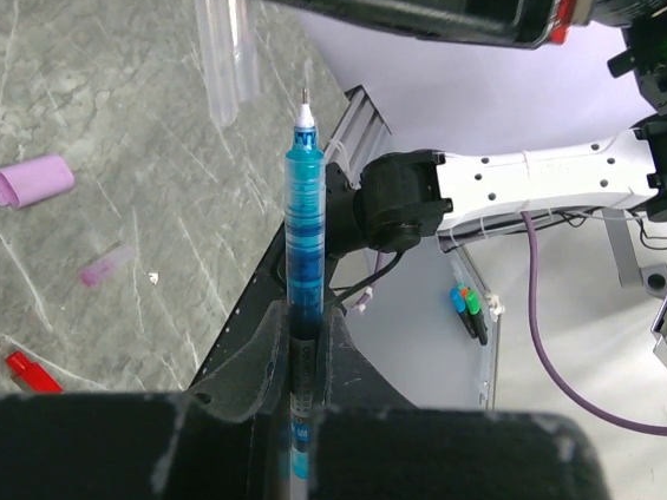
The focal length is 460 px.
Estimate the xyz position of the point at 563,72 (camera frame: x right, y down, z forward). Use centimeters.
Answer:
(30.5, -23.6, 61.5)

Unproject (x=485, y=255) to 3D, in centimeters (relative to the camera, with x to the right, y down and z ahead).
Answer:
(30.7, 1.1, 93.3)

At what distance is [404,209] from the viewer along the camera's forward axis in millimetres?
420

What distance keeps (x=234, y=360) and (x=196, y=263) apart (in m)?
0.300

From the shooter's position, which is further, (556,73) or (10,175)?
(556,73)

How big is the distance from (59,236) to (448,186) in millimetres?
311

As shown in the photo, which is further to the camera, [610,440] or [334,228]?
[610,440]

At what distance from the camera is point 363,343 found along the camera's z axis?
0.542 metres

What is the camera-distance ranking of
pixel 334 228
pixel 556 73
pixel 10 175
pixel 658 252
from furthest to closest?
1. pixel 658 252
2. pixel 556 73
3. pixel 334 228
4. pixel 10 175

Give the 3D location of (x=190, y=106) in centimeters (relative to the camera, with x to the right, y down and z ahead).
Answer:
(-12.9, -12.9, 41.8)

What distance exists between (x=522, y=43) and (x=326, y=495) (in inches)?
5.07

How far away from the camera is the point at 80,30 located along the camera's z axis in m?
0.347

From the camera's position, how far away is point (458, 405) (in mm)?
719

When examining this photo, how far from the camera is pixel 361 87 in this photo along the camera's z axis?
0.711 meters

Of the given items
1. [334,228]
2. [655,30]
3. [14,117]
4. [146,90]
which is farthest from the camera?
[334,228]

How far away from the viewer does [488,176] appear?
422mm

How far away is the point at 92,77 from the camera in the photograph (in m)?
0.345

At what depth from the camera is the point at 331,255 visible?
0.506 m

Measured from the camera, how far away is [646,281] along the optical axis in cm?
72.2

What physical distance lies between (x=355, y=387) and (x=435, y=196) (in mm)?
363

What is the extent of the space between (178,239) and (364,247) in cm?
19.5

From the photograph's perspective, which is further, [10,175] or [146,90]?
[146,90]

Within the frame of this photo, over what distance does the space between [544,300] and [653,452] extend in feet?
2.311
